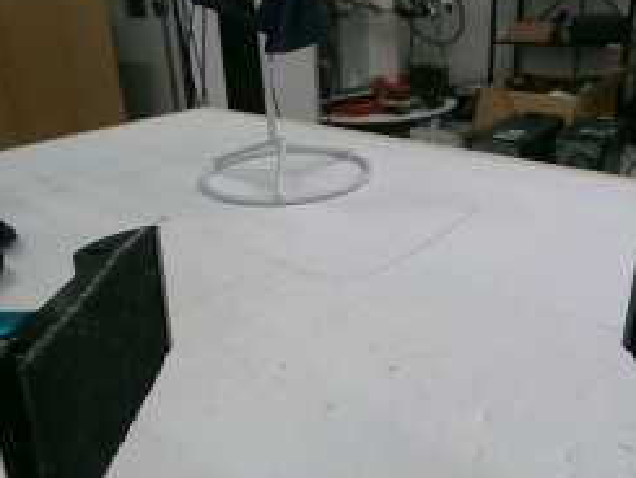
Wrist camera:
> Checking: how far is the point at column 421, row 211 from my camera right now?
Roughly 14.8 inches from the viewpoint.
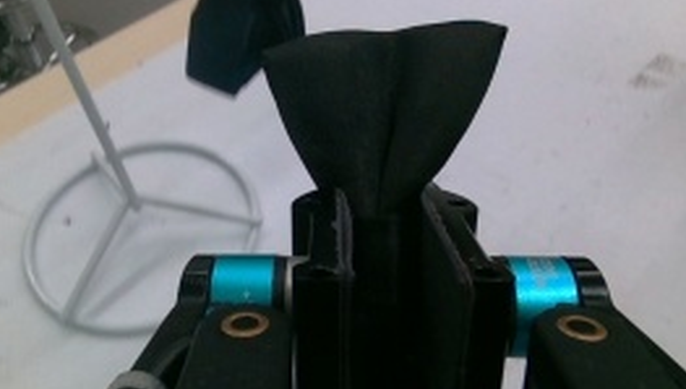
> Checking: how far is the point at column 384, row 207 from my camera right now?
Roughly 3.7 inches from the viewpoint.
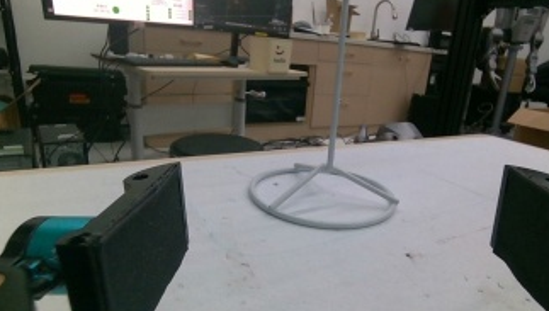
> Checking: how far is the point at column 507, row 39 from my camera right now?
Roughly 122.0 inches from the viewpoint.
